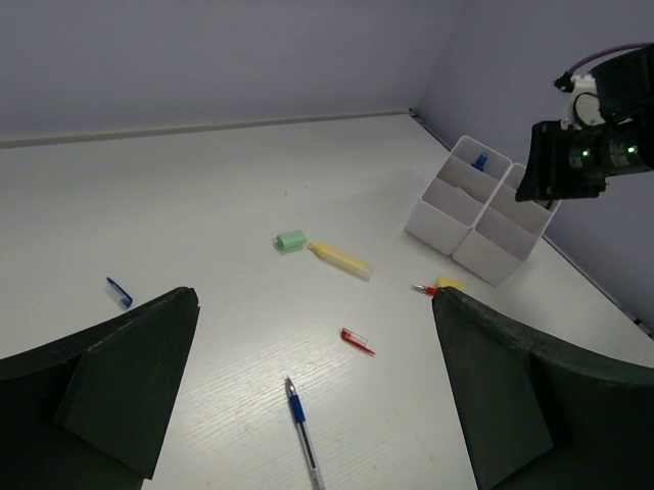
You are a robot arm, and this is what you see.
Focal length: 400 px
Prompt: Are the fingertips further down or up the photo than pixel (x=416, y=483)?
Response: Up.

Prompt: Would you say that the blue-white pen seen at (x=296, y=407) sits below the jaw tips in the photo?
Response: Yes.

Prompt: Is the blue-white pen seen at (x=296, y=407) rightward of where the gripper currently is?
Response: No.

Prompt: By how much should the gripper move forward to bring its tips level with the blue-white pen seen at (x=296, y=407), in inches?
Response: 2.2 in.

